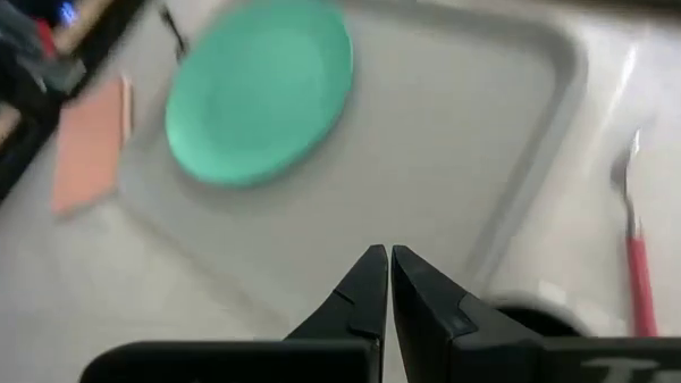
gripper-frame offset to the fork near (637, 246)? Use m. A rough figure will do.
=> 0.18 to the right, then 0.06 down, then 0.13 forward
